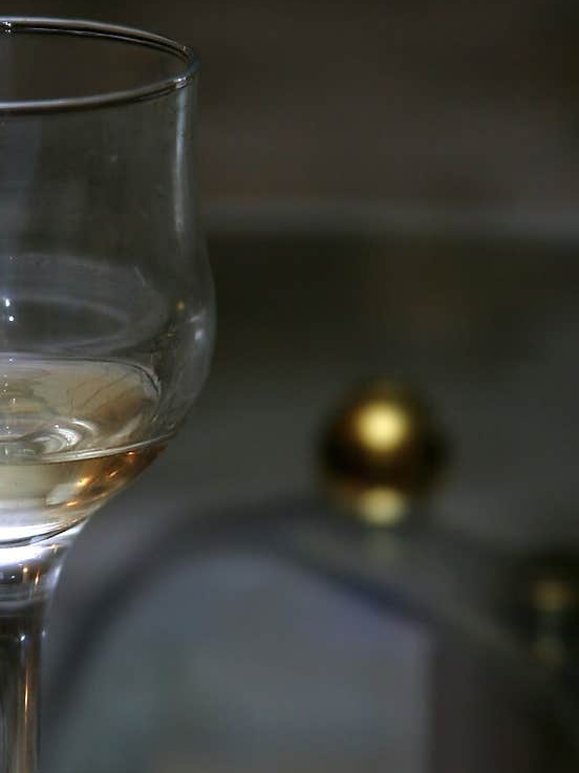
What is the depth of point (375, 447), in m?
1.105
